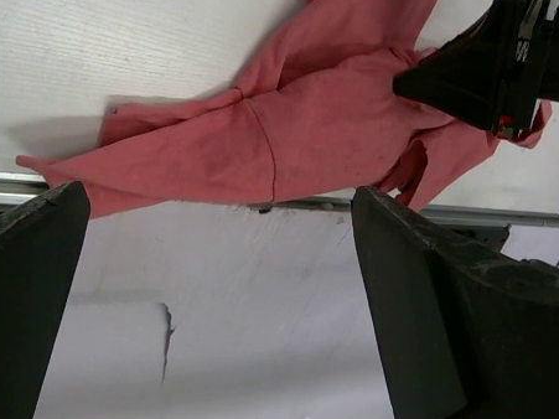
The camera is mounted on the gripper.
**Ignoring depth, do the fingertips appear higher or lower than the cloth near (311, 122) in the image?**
lower

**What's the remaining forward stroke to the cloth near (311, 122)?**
roughly 15.2 cm

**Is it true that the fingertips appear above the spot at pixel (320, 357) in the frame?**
yes

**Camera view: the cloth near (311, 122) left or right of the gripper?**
right

